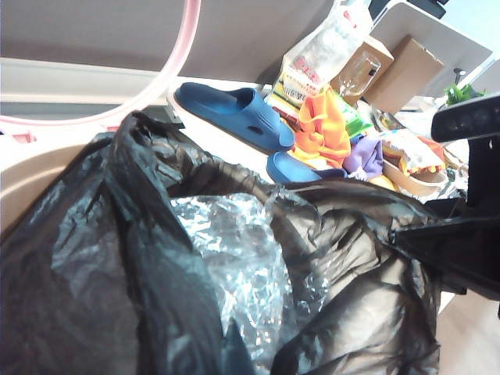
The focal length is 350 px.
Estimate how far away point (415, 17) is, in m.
1.091
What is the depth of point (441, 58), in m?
1.456
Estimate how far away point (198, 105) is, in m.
0.749
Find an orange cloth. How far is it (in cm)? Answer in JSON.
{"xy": [322, 140], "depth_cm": 86.5}
